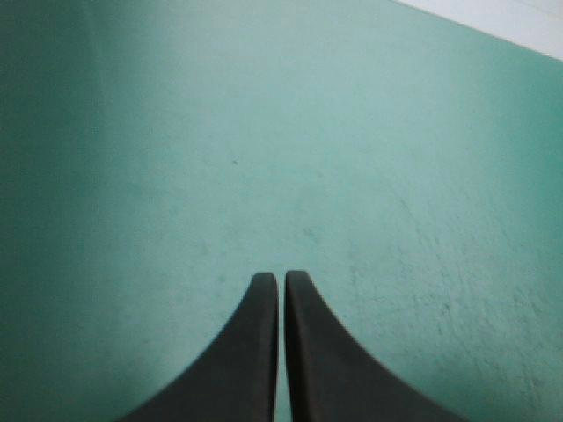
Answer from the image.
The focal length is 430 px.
is the teal-green cover at (265, 133) more distant from the lens than point (31, 362)
Yes or no?
Answer:
yes
What's the length of the vector from the teal-green cover at (265, 133) to point (146, 200)? No need to be exact.
Answer:
Around 11 centimetres.
Camera-to-point (203, 323) range? No need to be exact.
Answer:
Estimated at 26 centimetres.
Distance of point (218, 51) from the lens? No need to be exact.
Answer:
37 centimetres, roughly.
